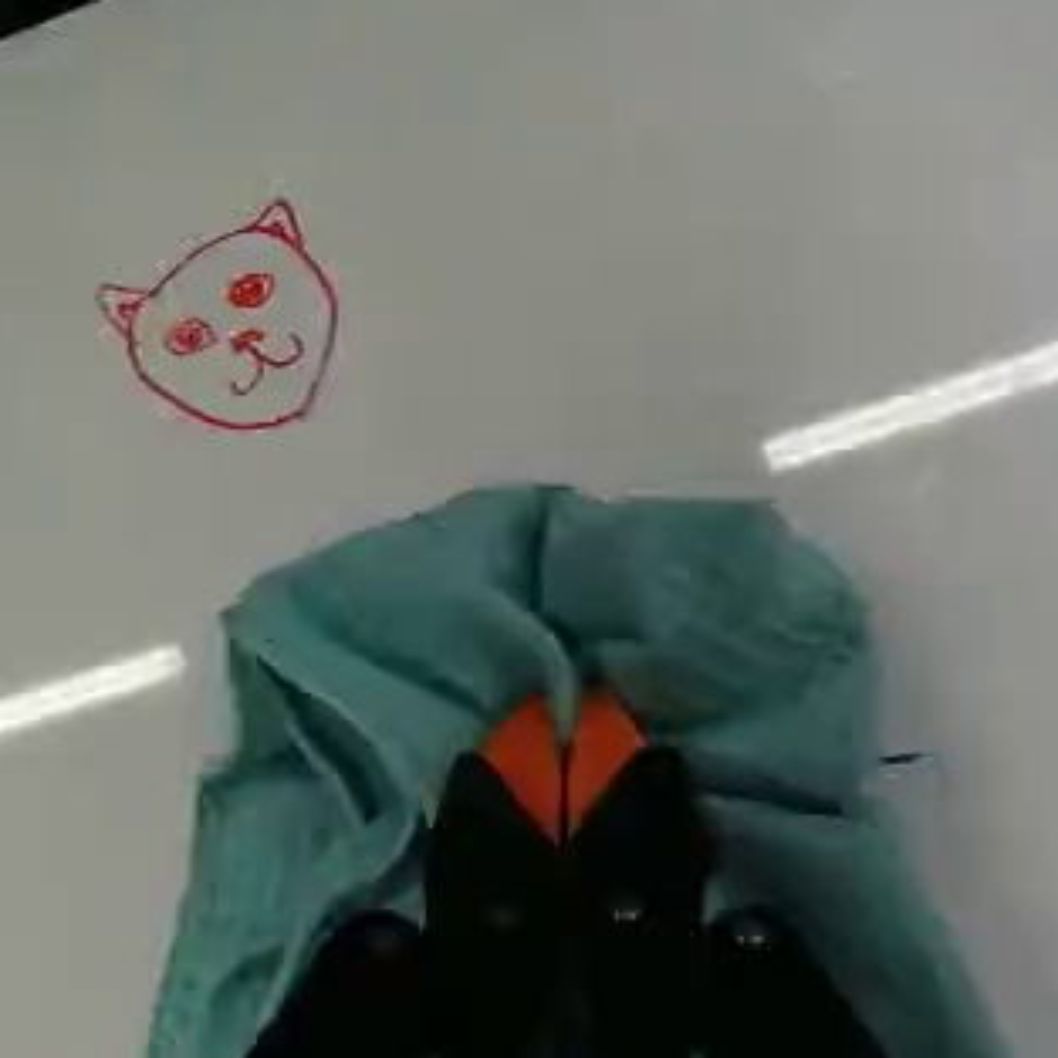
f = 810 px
The span of the red cat-face drawing near (231, 339) from edge to edge is 2.8 inches.
Going straight from the red cat-face drawing near (231, 339) to the towel near (380, 650) covers 5.8 inches.
Seen from the camera, of the red cat-face drawing near (231, 339) and the towel near (380, 650) the further one is the red cat-face drawing.
